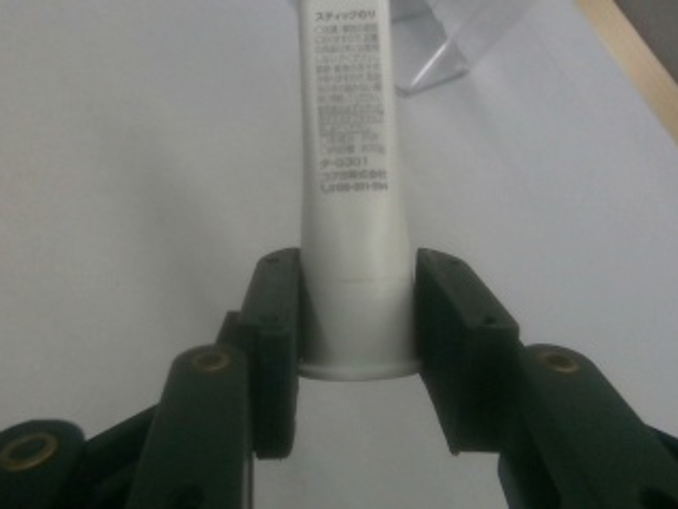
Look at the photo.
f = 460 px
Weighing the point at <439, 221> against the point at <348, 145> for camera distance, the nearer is the point at <348, 145>.
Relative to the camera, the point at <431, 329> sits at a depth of 7.9 cm.
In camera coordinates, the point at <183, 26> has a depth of 20.2 cm.
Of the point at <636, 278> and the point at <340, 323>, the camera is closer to the point at <340, 323>.
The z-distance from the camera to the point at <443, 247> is 21.7 cm.
